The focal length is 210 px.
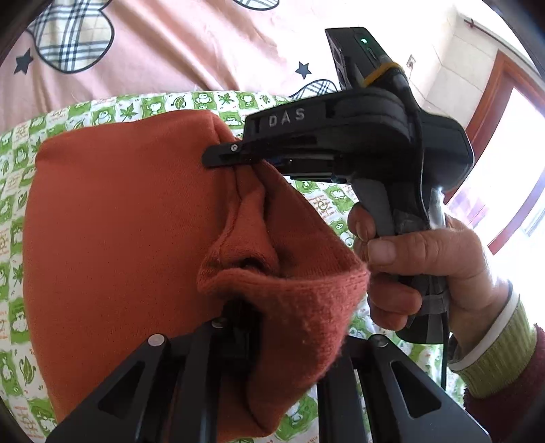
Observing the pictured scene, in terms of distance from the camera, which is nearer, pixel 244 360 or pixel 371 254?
pixel 244 360

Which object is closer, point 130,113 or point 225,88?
point 130,113

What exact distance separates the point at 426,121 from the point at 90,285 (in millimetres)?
202

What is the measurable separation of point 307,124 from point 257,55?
0.355m

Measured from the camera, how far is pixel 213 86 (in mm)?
290

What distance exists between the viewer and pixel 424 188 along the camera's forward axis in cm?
8.3

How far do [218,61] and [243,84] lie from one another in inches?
2.68

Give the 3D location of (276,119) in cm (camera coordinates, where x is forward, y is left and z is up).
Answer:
(7.9, -0.3, 4.5)

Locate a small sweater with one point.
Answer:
(129, 239)

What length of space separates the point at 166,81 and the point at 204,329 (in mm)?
343

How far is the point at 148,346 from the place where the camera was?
0.207 feet

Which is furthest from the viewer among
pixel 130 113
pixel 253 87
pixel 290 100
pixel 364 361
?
pixel 290 100

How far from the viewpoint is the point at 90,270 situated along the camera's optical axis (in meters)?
0.102

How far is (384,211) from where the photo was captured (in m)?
0.097

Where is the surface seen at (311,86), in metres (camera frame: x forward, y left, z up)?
(0.399, -0.100, 0.333)

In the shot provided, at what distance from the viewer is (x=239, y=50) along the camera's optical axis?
265 millimetres

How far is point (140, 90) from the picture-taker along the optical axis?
0.731ft

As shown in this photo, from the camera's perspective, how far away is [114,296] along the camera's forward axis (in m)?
0.103
